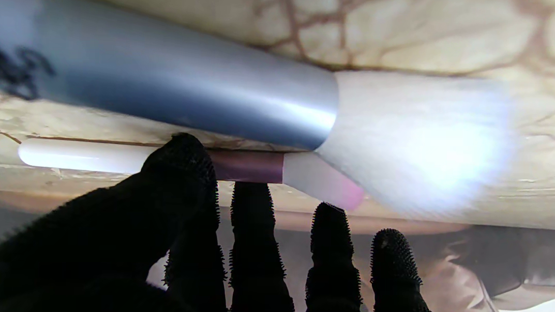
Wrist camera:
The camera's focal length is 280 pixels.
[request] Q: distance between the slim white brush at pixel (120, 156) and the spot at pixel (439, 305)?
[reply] Measured in 3D, the distance from the slim white brush at pixel (120, 156) to the spot at pixel (439, 305) is 45.2 centimeters.
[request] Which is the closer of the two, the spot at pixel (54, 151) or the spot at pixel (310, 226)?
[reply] When the spot at pixel (54, 151) and the spot at pixel (310, 226) are compared by distance to the camera, the closer is the spot at pixel (54, 151).
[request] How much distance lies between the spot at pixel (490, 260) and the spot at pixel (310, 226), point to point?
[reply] The straight-line distance between the spot at pixel (490, 260) and the spot at pixel (310, 226) is 26.8 centimeters.
